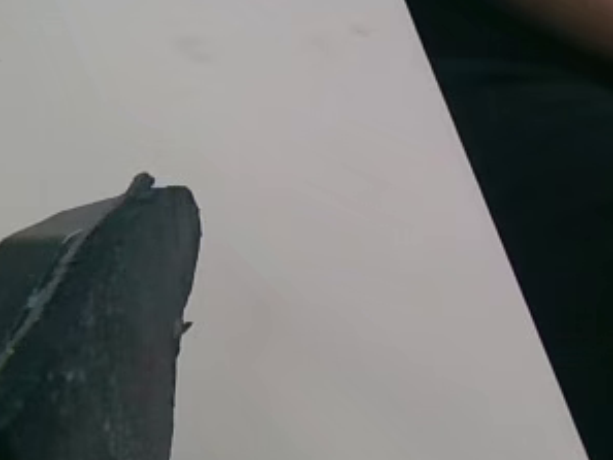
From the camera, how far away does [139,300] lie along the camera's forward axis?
85 mm

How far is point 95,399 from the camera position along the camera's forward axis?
0.07 meters

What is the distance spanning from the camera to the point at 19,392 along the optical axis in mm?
61

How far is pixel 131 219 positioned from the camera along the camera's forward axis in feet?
0.28

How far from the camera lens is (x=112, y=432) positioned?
0.07 meters
